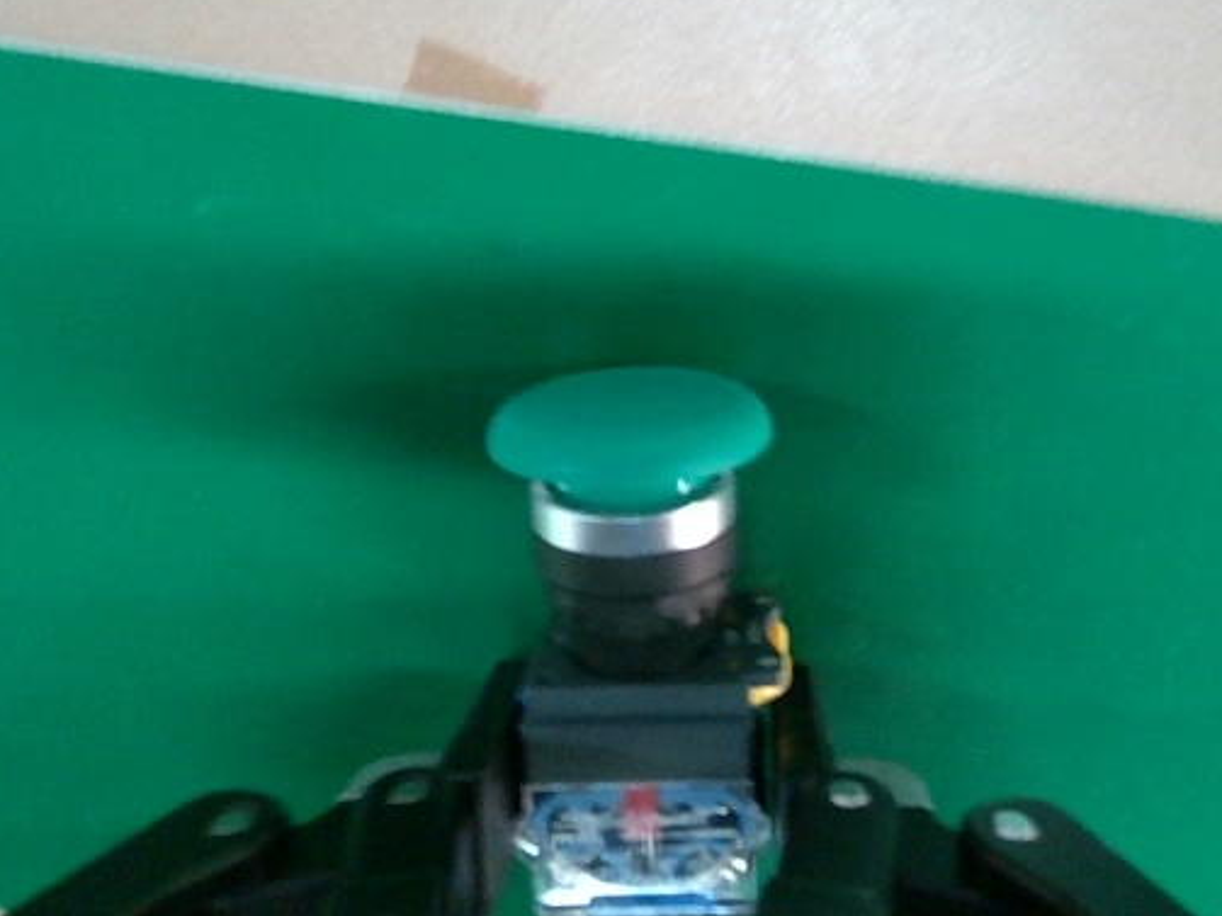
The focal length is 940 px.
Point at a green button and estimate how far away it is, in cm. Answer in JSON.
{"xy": [632, 436], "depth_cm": 12.9}
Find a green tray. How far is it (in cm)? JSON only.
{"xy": [1118, 506], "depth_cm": 14.8}
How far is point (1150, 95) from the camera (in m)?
0.202
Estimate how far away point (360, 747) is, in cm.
15.8
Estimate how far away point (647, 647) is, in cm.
13.2
